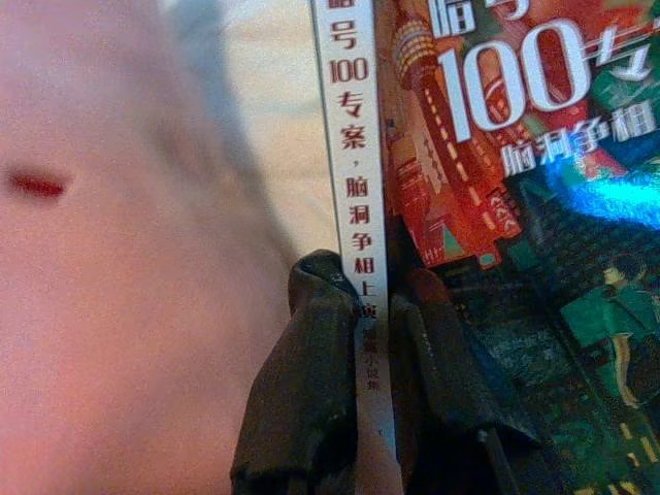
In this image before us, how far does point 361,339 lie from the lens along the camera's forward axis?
0.090 meters

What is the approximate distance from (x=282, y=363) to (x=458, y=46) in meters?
0.103

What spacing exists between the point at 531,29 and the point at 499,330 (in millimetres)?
84

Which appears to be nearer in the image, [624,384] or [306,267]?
[306,267]

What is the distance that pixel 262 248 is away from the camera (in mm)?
183

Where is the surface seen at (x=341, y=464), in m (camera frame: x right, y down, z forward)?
(0.001, 0.032, 0.062)

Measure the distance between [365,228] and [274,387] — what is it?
3.4cm

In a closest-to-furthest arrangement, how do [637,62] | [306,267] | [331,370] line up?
[331,370]
[306,267]
[637,62]

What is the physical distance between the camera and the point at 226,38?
0.212 m

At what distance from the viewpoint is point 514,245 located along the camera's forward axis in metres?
0.117

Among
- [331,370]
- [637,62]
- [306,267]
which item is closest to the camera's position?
[331,370]

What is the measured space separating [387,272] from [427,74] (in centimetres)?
6.8

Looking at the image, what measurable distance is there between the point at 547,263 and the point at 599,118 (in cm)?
4.1

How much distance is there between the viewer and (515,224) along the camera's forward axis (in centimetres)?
11.7

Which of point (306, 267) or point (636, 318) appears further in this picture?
point (636, 318)

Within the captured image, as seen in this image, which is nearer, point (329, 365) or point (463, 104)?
point (329, 365)

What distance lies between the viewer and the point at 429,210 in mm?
126

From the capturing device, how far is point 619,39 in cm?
10.9

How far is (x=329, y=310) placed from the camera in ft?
0.235

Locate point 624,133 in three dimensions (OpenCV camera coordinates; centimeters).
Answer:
(7.6, -3.0, 10.9)

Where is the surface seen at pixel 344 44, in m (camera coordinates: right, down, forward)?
(0.002, -0.033, 0.068)

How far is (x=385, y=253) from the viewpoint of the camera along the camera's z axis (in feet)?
0.273

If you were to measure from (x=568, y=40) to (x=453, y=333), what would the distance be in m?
0.093
